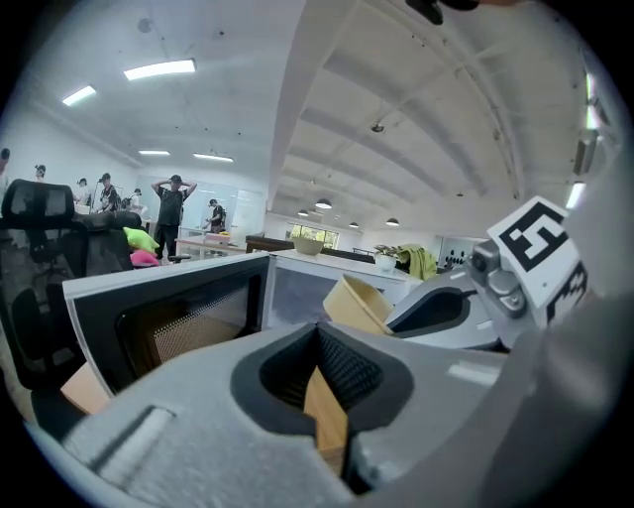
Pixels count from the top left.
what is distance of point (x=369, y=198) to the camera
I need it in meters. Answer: about 5.67 m
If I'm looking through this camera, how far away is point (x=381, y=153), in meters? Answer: about 3.36 m
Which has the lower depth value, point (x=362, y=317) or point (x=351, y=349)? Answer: point (x=351, y=349)
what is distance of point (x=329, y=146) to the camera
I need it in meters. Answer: about 3.48 m
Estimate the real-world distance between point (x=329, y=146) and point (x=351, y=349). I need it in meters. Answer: about 4.43 m
